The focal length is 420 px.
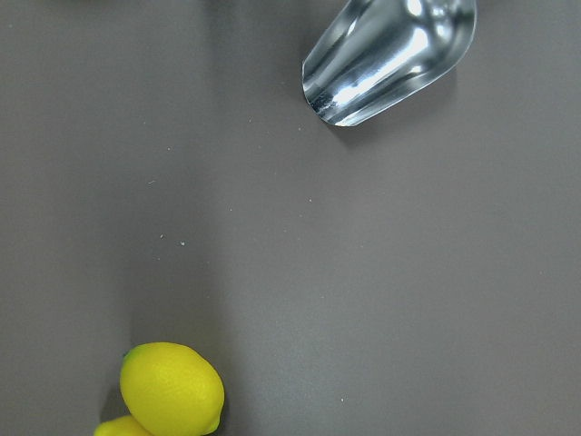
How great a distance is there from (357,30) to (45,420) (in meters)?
0.425

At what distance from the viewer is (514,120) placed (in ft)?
1.200

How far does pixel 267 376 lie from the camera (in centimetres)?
36.9

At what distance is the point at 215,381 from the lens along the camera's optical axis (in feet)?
1.095

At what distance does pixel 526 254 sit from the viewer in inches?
14.54

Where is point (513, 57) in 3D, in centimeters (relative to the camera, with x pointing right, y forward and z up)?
(19.3, 36.4, 13.8)

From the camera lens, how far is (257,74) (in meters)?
0.361

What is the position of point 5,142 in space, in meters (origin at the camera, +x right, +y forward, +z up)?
(-0.245, 0.359, 0.064)

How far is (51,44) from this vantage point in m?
0.357

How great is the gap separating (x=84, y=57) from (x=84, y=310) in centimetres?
21.7

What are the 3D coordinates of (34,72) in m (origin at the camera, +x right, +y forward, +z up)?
(-0.220, 0.357, 0.123)

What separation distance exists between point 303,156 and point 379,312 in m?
0.152

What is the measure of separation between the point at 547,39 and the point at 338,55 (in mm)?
189

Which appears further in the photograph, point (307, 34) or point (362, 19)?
point (307, 34)

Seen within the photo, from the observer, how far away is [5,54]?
0.357 m

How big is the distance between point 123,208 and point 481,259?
315 millimetres

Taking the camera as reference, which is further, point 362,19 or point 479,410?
point 479,410

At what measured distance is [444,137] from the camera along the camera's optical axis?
1.198ft

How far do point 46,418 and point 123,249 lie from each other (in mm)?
165

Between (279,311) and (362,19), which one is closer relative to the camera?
(362,19)

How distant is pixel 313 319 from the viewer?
368 millimetres
